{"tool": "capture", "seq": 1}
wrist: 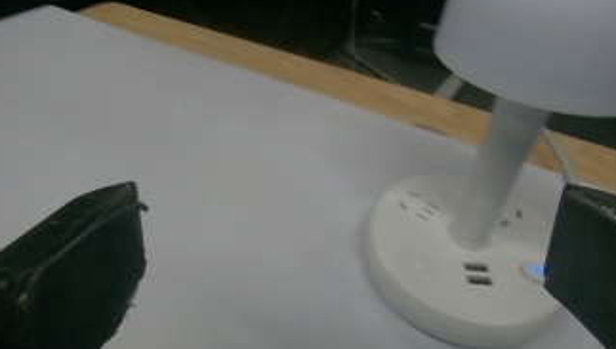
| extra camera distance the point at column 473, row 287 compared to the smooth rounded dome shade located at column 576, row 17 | 8.6 centimetres |
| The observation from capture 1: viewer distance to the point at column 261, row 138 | 36.3 centimetres |
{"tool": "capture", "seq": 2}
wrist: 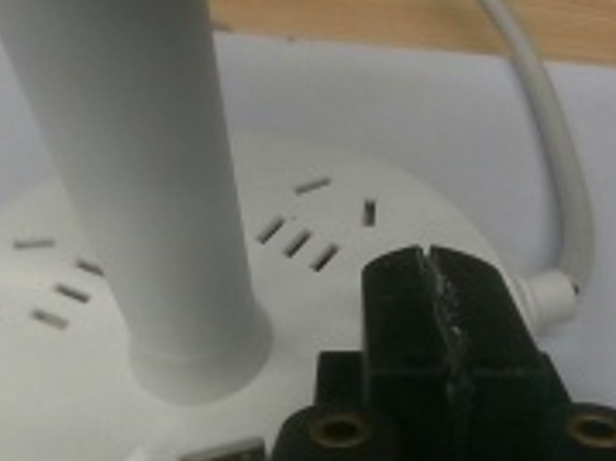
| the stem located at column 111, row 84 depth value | 8.1 centimetres |
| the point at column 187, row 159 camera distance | 9.2 centimetres |
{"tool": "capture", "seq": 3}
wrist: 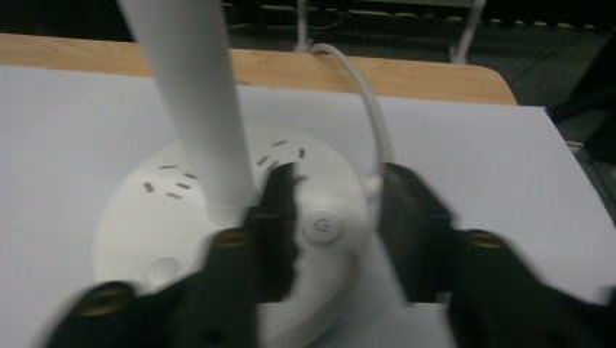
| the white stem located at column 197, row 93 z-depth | 8.8 centimetres |
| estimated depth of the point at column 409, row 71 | 30.6 centimetres |
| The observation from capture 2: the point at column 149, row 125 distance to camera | 8.6 centimetres |
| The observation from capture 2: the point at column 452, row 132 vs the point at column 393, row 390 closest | the point at column 393, row 390 |
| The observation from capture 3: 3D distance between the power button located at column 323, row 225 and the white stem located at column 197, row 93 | 7.1 centimetres |
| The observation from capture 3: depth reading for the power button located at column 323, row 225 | 12.9 centimetres |
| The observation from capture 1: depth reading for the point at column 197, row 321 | 23.2 centimetres |
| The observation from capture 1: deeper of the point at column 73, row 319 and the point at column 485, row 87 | the point at column 485, row 87 |
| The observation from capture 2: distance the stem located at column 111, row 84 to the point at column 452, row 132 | 14.5 centimetres |
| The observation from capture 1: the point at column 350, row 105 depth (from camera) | 40.7 centimetres |
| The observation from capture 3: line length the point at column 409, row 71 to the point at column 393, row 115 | 10.5 centimetres |
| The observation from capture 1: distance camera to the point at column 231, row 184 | 31.7 centimetres |
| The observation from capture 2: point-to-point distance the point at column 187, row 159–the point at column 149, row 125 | 0.7 centimetres |
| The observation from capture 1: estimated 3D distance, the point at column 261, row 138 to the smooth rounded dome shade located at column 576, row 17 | 26.1 centimetres |
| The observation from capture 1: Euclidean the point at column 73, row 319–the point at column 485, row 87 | 14.8 centimetres |
